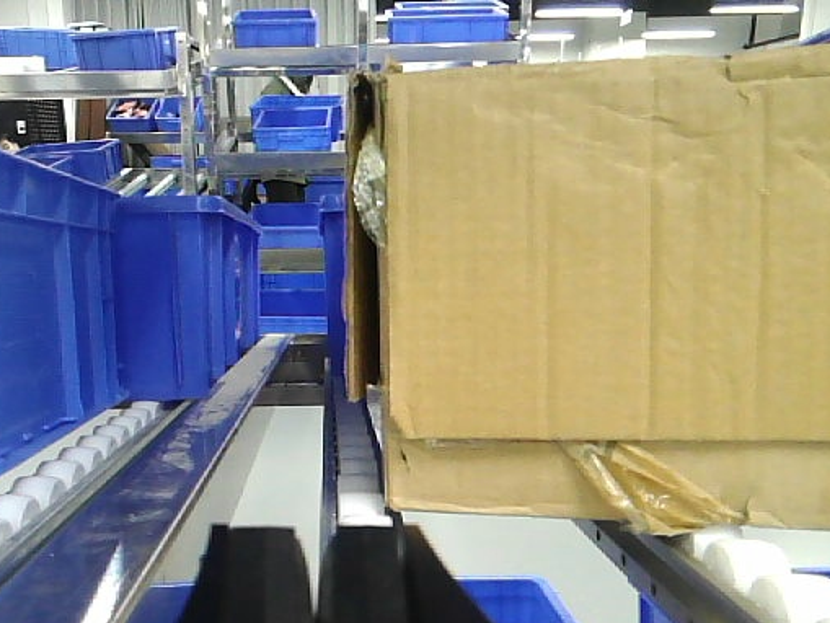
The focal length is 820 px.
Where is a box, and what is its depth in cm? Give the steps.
Pixel: (625, 281)
Endpoints: (591, 64), (591, 516)
Size in pixels = 516 - 64 = 452 px
True size ≈ 18.7 cm
Distance = focal length · true size / size in pixels = 820 · 18.7 / 452 = 33.9 cm
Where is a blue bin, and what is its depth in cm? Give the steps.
Pixel: (261, 25)
Endpoints: (233, 27), (317, 27)
Size in pixels = 317 - 233 = 84 px
True size ≈ 25.5 cm
Distance = focal length · true size / size in pixels = 820 · 25.5 / 84 = 248.9 cm
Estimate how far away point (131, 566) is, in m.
0.250
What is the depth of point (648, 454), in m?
0.342
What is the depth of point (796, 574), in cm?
29.8
